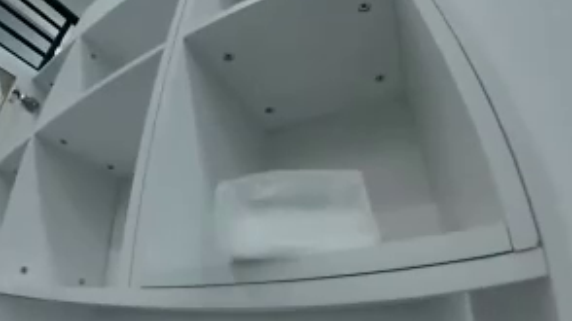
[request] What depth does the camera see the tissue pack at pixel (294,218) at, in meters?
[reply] I'd estimate 0.193 meters.
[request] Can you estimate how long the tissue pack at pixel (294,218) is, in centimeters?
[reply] I'd say 10.8 centimeters.
